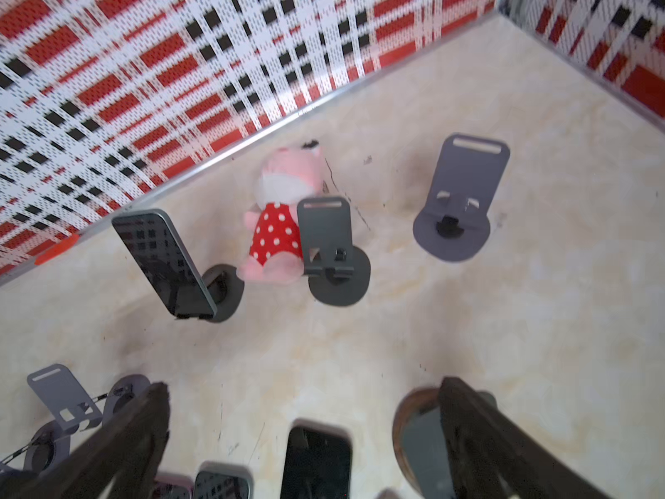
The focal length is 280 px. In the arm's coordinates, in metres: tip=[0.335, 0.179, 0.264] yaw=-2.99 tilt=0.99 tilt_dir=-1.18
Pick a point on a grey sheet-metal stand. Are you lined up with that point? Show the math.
Grey sheet-metal stand: pixel (472, 188)
Spot straight below the gripper: (380, 398)
Offset right in the image: about 0.122 m
Offset up in the image: about 0.175 m
Image right, in the arm's axes = (cos(yaw), sin(yaw)) = (cos(-2.99), sin(-2.99)) = (-0.989, -0.151)
Image up, in the arm's axes = (-sin(yaw), cos(yaw)) = (0.151, -0.989)
Move = offset right * image right + offset up * image up = 0.122 * (-0.989, -0.151) + 0.175 * (0.151, -0.989) = (-0.094, -0.191) m
New position = tip + move = (0.335, 0.179) + (-0.094, -0.191) = (0.241, -0.012) m
Distance to move = sqrt((-0.094)^2 + (-0.191)^2) = 0.213 m
Lined up (within 0.02 m)? 0.213 >= 0.02, so no
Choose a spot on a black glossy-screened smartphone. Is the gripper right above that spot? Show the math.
Black glossy-screened smartphone: pixel (146, 229)
Spot straight below the gripper: (380, 398)
Offset right in the image: about -0.205 m
Offset up in the image: about 0.151 m
Image right, in the arm's axes = (cos(yaw), sin(yaw)) = (cos(-2.99), sin(-2.99)) = (-0.989, -0.151)
Image up, in the arm's axes = (-sin(yaw), cos(yaw)) = (0.151, -0.989)
Move = offset right * image right + offset up * image up = -0.205 * (-0.989, -0.151) + 0.151 * (0.151, -0.989) = (0.226, -0.118) m
New position = tip + move = (0.335, 0.179) + (0.226, -0.118) = (0.561, 0.061) m
Distance to move = sqrt(0.226^2 + (-0.118)^2) = 0.255 m
Lined up (within 0.02 m)? 0.255 >= 0.02, so no
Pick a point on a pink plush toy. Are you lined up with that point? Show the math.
Pink plush toy: pixel (289, 181)
Spot straight below the gripper: (380, 398)
Offset right in the image: about -0.072 m
Offset up in the image: about 0.230 m
Image right, in the arm's axes = (cos(yaw), sin(yaw)) = (cos(-2.99), sin(-2.99)) = (-0.989, -0.151)
Image up, in the arm's axes = (-sin(yaw), cos(yaw)) = (0.151, -0.989)
Move = offset right * image right + offset up * image up = -0.072 * (-0.989, -0.151) + 0.230 * (0.151, -0.989) = (0.106, -0.217) m
New position = tip + move = (0.335, 0.179) + (0.106, -0.217) = (0.441, -0.038) m
Distance to move = sqrt(0.106^2 + (-0.217)^2) = 0.242 m
Lined up (within 0.02 m)? 0.242 >= 0.02, so no
